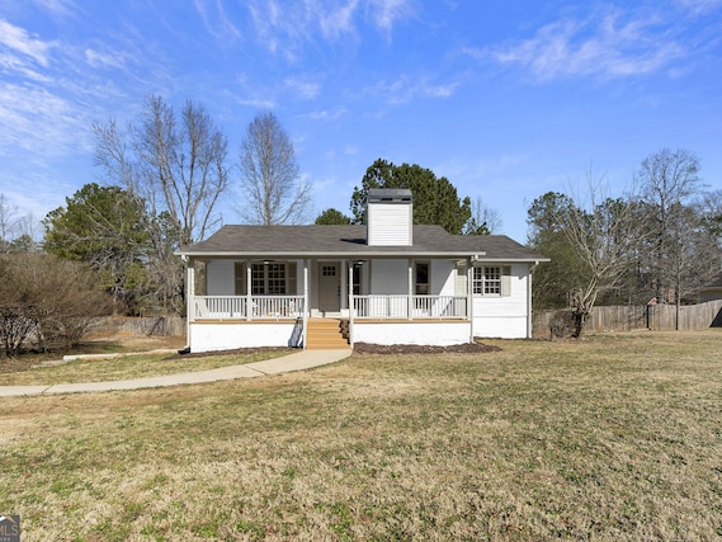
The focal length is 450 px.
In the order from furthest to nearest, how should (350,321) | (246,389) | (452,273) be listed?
(452,273)
(350,321)
(246,389)

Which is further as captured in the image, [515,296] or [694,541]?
[515,296]

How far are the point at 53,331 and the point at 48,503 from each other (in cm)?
1388

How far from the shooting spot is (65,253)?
28.0 metres

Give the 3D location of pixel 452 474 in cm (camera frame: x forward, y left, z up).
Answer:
(446, -89, -199)

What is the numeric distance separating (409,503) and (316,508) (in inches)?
30.9

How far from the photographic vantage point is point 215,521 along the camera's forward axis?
352 cm

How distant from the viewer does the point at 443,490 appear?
13.4 feet

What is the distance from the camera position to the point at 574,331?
1905 centimetres

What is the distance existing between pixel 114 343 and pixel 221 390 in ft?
44.8

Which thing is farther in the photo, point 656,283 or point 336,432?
point 656,283

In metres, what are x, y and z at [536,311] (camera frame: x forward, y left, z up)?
(22.02, -8.40, -1.95)

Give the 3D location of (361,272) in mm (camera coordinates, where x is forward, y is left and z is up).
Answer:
(17308, 12, -47)

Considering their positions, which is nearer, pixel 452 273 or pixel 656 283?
pixel 452 273

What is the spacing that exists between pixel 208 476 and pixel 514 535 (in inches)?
110

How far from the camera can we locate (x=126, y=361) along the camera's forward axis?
13.4 metres

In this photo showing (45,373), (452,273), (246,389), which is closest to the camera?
(246,389)

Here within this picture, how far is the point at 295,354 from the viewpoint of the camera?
13.0 metres

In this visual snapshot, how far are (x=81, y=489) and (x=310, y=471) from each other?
210cm

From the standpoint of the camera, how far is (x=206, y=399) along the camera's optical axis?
7802 mm

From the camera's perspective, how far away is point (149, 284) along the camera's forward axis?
88.2 feet

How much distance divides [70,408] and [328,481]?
534cm

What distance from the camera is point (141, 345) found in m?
18.8
